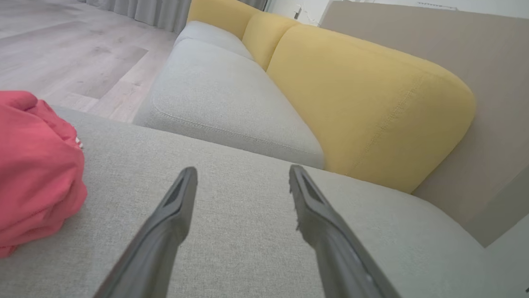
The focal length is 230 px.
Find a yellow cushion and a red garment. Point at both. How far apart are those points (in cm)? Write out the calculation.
Yellow cushion: pixel (385, 107), depth ~ 62.3 cm
Red garment: pixel (10, 189), depth ~ 15.0 cm
Offset across the image ~ 56.1 cm
Depth offset = 62.3 - 15.0 = 47.3 cm
Distance = sqrt(offset across the image**2 + depth offset**2) = sqrt(56.1**2 + 47.3**2) = 73.4 cm
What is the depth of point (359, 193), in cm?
48.9
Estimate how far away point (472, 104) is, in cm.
62.2
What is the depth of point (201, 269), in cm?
22.6
